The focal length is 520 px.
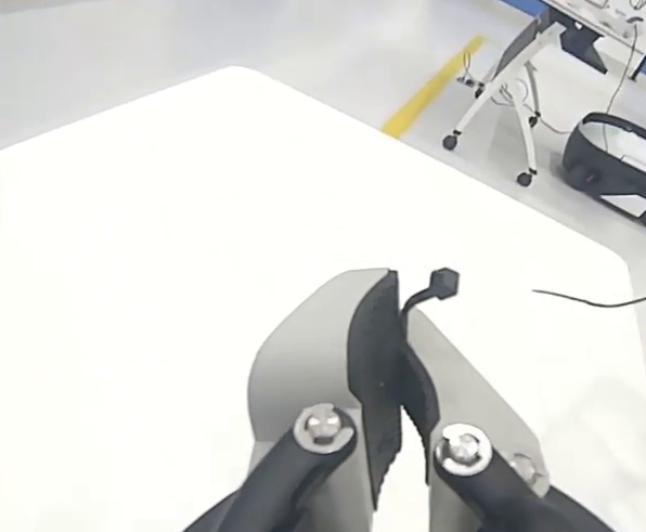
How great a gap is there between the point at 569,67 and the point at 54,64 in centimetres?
334.6

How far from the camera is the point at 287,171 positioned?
565 mm

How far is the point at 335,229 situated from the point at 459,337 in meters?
0.160

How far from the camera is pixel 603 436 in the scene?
39.0 cm

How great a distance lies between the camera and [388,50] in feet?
10.933

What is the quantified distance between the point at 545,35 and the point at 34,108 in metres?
1.941

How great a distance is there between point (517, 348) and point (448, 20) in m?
4.499

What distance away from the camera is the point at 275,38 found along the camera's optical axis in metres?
2.840

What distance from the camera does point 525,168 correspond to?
8.171 ft

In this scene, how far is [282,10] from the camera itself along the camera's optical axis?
3.226 meters

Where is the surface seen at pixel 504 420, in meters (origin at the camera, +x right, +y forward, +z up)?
(0.034, 0.091, -0.029)

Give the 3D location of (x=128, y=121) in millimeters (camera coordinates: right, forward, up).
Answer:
(-189, 545, 140)

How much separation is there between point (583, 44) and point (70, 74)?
6.413 feet

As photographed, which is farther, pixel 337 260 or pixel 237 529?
pixel 337 260

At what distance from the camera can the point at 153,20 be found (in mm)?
2491

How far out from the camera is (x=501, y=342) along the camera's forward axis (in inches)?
17.62

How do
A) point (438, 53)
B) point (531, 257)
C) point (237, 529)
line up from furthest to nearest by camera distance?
point (438, 53), point (531, 257), point (237, 529)

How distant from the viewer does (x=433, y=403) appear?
3.88 inches

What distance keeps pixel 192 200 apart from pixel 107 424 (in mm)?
231

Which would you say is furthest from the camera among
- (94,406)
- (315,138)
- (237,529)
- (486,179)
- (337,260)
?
(486,179)

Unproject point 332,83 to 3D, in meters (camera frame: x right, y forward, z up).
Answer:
(0.051, 2.617, 0.885)

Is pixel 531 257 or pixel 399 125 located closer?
pixel 531 257

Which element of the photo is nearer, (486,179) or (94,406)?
(94,406)
